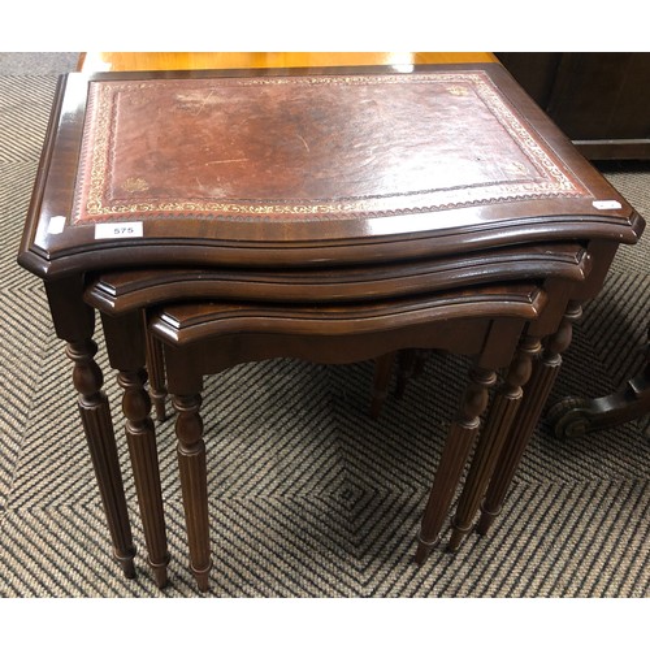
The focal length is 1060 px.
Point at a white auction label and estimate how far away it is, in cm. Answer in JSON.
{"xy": [118, 230], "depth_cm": 95.8}
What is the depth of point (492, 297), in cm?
99.5
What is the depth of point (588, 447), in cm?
148.5
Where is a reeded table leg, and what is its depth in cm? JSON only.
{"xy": [94, 410], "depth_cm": 107.5}
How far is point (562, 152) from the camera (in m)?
1.123
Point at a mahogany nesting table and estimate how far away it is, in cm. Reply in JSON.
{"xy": [306, 215], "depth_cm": 100.2}
